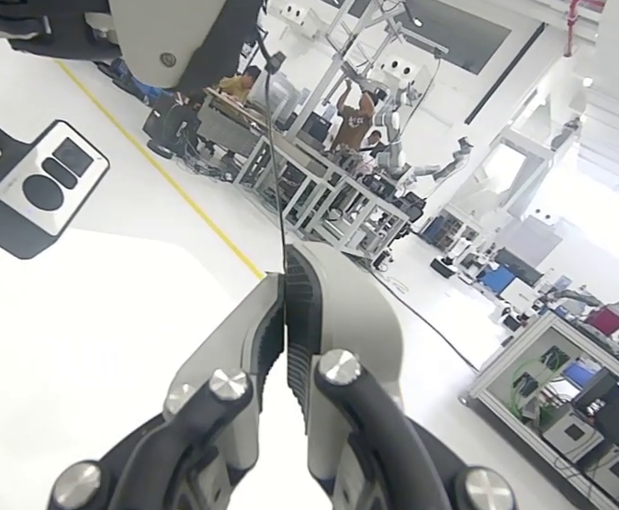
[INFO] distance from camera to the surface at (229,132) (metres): 4.18
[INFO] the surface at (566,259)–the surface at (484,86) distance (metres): 2.89
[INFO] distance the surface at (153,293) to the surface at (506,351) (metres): 3.13
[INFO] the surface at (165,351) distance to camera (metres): 0.50
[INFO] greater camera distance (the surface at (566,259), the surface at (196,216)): surface at (566,259)
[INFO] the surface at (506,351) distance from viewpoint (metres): 3.14
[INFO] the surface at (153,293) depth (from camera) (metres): 0.59
